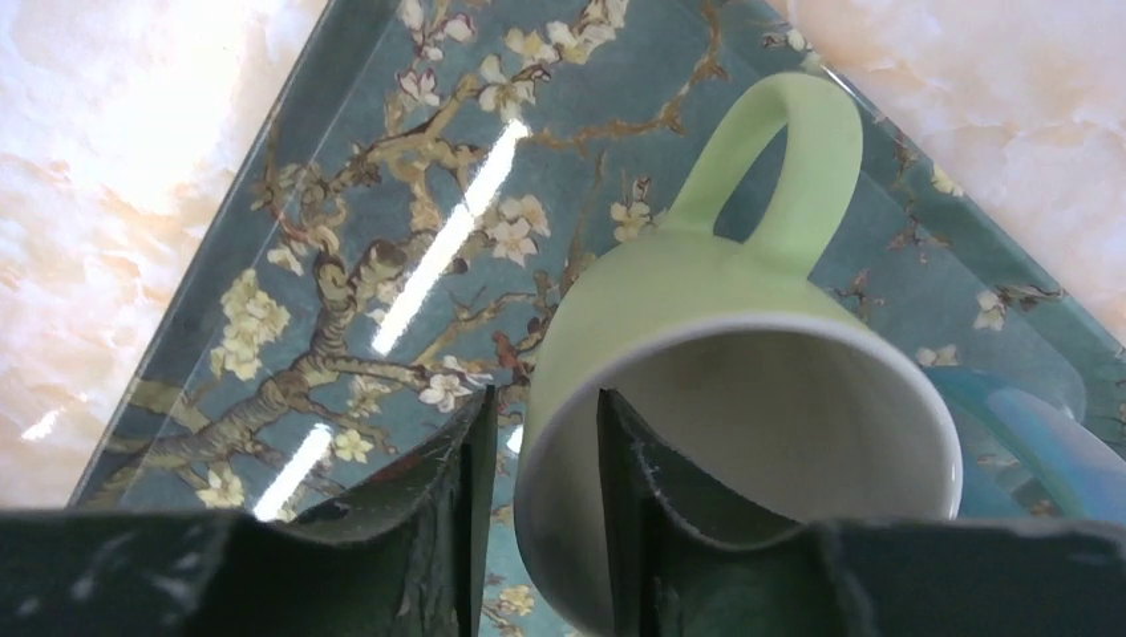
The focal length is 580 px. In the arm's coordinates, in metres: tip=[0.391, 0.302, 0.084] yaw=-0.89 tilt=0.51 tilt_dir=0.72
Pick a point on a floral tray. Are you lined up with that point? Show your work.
Floral tray: pixel (365, 301)
Where the gripper would land: (548, 401)
Gap right in the image ≈ -0.066 m
Gap up in the image ≈ 0.007 m
Image right, in the arm's axes = (cos(yaw), sin(yaw)) = (cos(-0.89), sin(-0.89)) = (0.629, -0.777)
Image up, in the arm's axes = (-sin(yaw), cos(yaw)) = (0.777, 0.629)
Move = gap right × image right + gap up × image up = -0.066 × (0.629, -0.777) + 0.007 × (0.777, 0.629) = (-0.036, 0.056) m
Target = tip + move = (0.391, 0.302) + (-0.036, 0.056) = (0.355, 0.358) m
Length of the move = √((-0.036)² + 0.056²) = 0.067 m
Lined up (within 0.02 m)? 0.067 ≥ 0.02, so no
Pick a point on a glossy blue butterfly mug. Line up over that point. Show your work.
Glossy blue butterfly mug: pixel (1041, 467)
Where the gripper would land: (548, 401)
Gap right in the image ≈ 0.113 m
Gap up in the image ≈ -0.002 m
Image right, in the arm's axes = (cos(yaw), sin(yaw)) = (cos(-0.89), sin(-0.89)) = (0.629, -0.777)
Image up, in the arm's axes = (-sin(yaw), cos(yaw)) = (0.777, 0.629)
Move = gap right × image right + gap up × image up = 0.113 × (0.629, -0.777) + (-0.002) × (0.777, 0.629) = (0.070, -0.089) m
Target = tip + move = (0.391, 0.302) + (0.070, -0.089) = (0.461, 0.213) m
Length of the move = √(0.070² + (-0.089)²) = 0.113 m
Lined up to begin with (within 0.02 m)? 0.113 ≥ 0.02, so no
